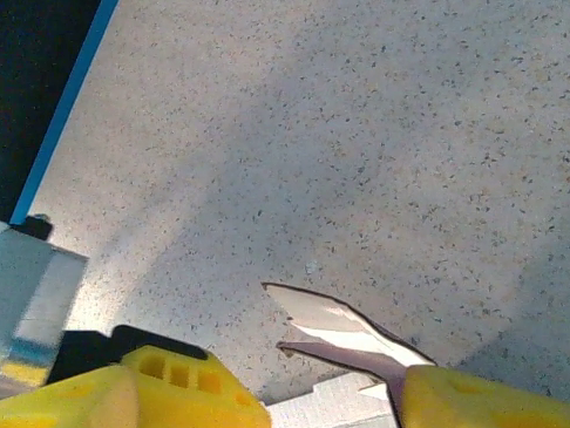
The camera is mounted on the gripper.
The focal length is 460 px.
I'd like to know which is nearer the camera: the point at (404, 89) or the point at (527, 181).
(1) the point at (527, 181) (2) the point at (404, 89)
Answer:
1
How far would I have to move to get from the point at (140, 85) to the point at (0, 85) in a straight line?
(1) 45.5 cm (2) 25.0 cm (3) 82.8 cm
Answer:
2
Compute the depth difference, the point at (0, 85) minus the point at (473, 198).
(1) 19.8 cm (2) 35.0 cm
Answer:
2
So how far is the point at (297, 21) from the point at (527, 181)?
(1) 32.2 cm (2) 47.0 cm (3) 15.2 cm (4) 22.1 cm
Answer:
4
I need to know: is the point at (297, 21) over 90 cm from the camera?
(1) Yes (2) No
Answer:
2
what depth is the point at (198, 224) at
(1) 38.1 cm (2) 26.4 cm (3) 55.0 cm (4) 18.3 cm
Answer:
1
